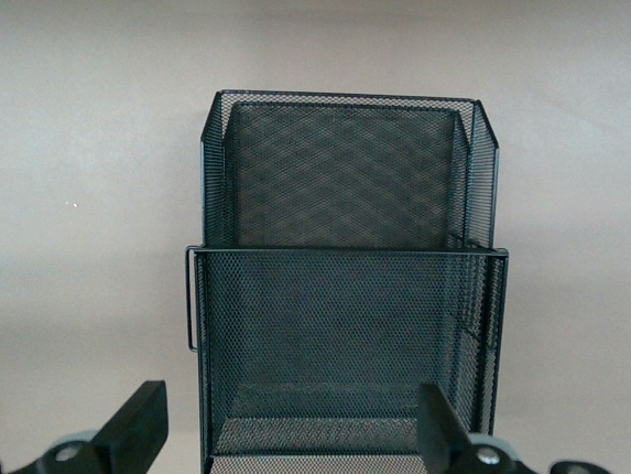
Give me the depth of the basket at [343, 304]. Tell me briefly. -> The depth is 477 mm.
